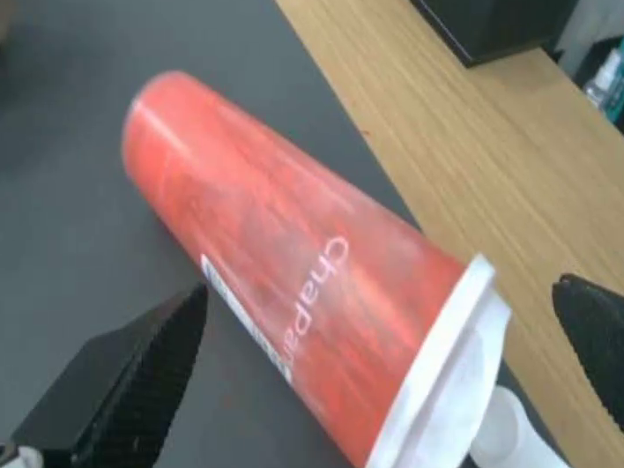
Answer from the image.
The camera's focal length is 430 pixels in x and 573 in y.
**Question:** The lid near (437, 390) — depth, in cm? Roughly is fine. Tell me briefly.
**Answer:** Roughly 14 centimeters from the viewpoint.

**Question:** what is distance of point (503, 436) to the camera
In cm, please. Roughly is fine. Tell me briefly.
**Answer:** Roughly 20 centimeters from the viewpoint.

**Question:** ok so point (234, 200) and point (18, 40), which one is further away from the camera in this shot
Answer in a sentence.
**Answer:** The farther one is point (18, 40).

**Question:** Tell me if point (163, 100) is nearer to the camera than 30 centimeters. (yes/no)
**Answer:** yes

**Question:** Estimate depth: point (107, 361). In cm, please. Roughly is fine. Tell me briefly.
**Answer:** 9 centimeters or so.

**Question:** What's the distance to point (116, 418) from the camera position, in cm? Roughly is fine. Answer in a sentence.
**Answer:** The camera is 8 centimeters from point (116, 418).

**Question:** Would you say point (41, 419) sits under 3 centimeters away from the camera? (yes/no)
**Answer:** no

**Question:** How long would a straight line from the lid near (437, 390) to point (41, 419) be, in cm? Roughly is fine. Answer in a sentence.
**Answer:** I'd say 11 centimeters.

